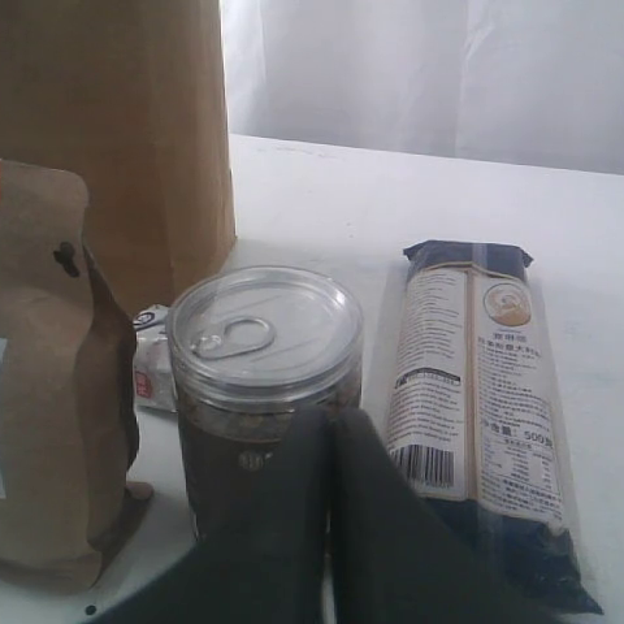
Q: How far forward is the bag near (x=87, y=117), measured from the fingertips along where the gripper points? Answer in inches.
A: Approx. 9.4 in.
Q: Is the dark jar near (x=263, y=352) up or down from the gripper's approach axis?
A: The gripper should go down.
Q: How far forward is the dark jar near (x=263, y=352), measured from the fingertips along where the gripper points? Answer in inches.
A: Approx. 4.8 in.
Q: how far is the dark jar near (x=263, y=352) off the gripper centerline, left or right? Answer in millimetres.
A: Approximately 25 mm left.
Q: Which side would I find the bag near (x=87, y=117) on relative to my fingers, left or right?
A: Confirmed: left.
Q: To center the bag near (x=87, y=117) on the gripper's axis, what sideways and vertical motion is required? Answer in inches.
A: It's 4.8 in left and 1.5 in up in the gripper's frame.
